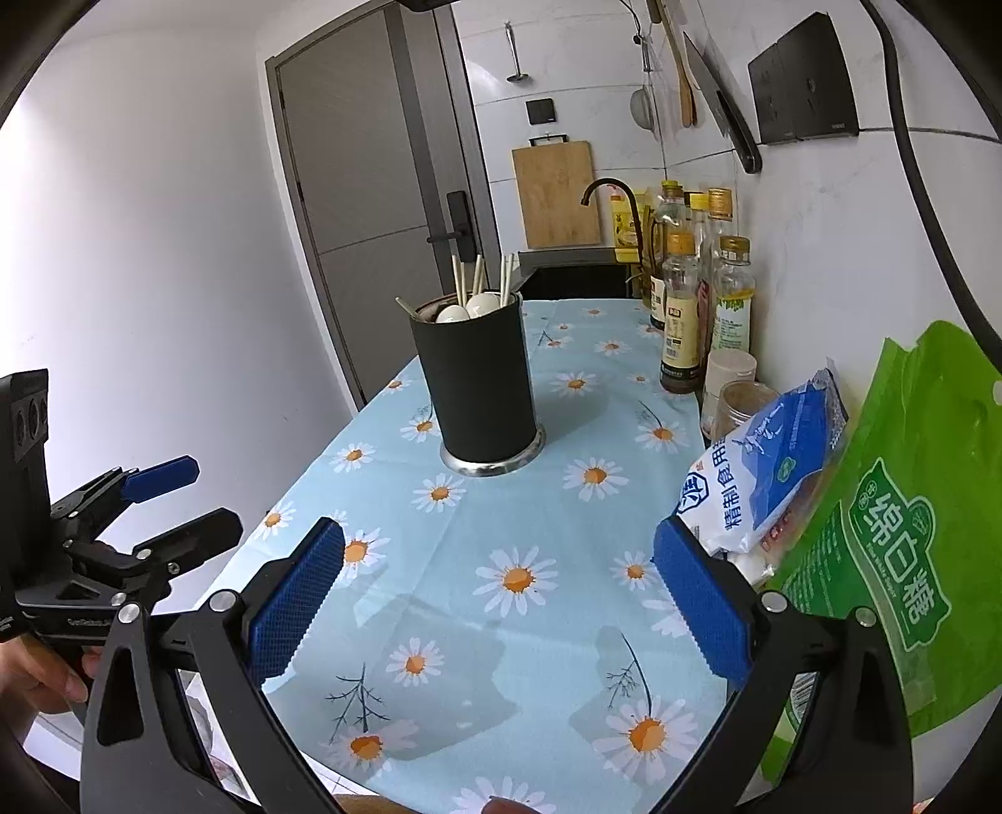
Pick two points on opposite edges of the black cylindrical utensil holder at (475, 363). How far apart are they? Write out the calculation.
True size: about 9.8 cm
Edges: (430, 392), (529, 376)
Size in pixels = sqrt((529 - 430)^2 + (392 - 376)^2) = 100 px
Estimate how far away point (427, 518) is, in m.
0.354
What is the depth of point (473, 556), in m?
0.308
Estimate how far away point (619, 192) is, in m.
1.028
